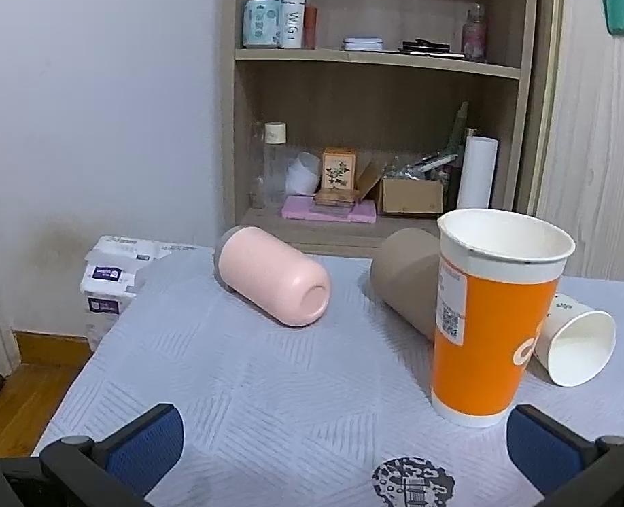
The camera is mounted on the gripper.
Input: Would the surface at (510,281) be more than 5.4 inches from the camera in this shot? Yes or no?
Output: Yes.
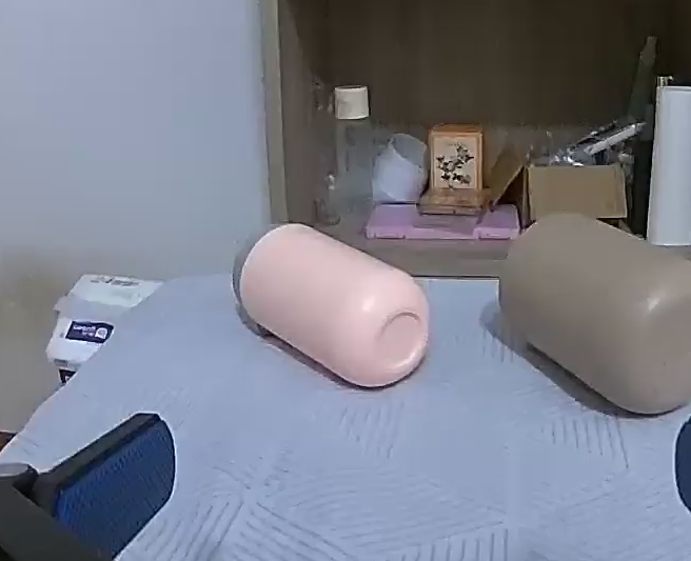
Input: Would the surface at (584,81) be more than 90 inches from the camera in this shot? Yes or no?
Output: No.
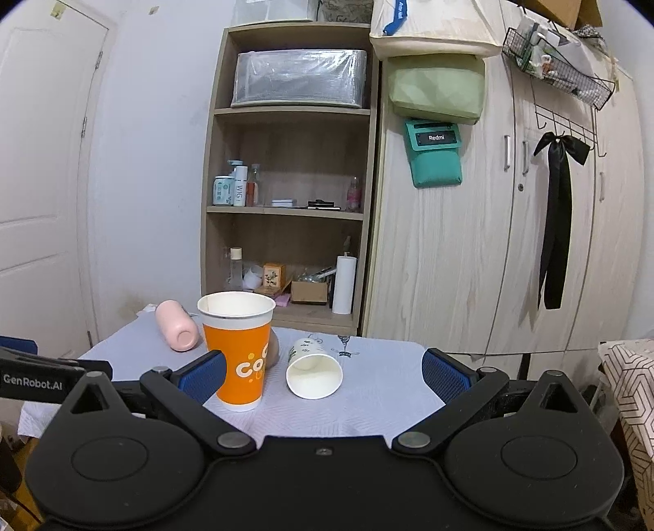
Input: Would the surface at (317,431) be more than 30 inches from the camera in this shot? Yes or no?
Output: No.
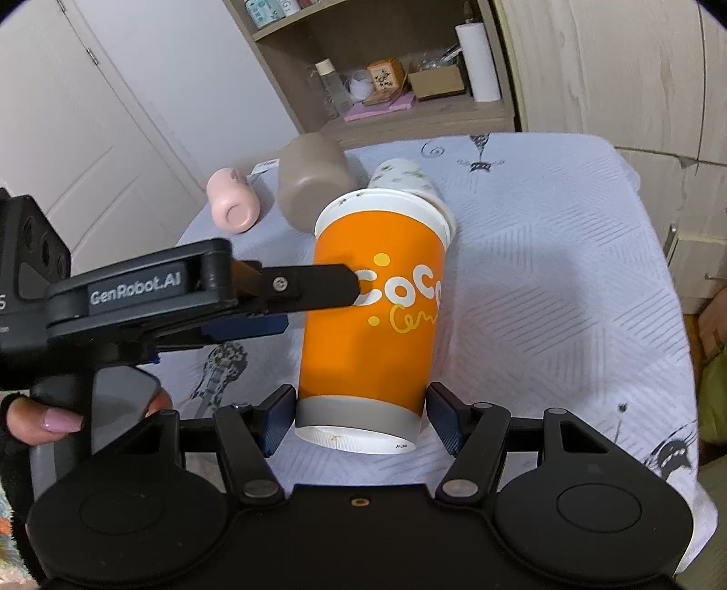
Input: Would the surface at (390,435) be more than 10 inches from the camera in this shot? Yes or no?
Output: No.
